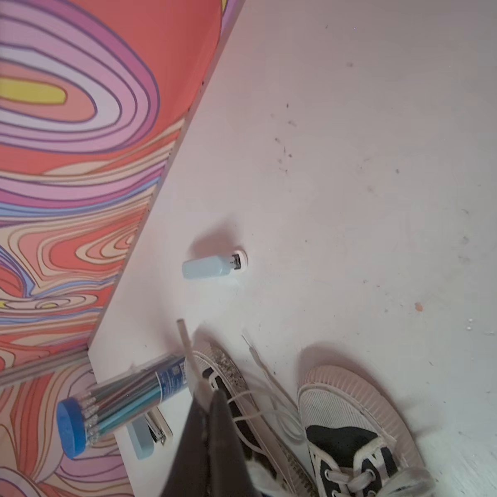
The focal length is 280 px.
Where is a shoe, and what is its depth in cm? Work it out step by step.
Location: (362, 447)
Edges: (308, 446), (405, 424)
Size in pixels = √((405 - 308)² + (446 - 424)²) = 99 px
True size ≈ 9.8 cm
Distance = focal length · true size / size in pixels = 280 · 9.8 / 99 = 27.7 cm
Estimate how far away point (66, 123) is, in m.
0.405
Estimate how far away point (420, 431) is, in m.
0.260
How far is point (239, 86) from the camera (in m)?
0.386
